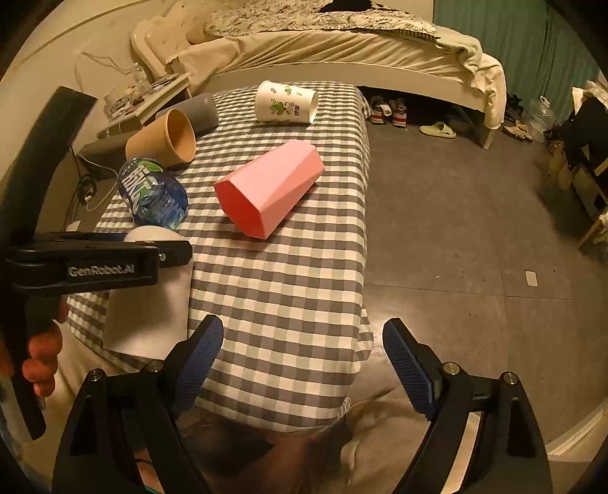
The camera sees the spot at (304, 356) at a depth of 16.2 cm.
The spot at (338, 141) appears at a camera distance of 27.8 cm.
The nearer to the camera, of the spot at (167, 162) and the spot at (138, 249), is the spot at (138, 249).
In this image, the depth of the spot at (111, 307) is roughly 12.0 cm.
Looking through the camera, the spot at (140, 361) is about 16.5 cm away.
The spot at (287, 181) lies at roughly 18.6 cm from the camera.
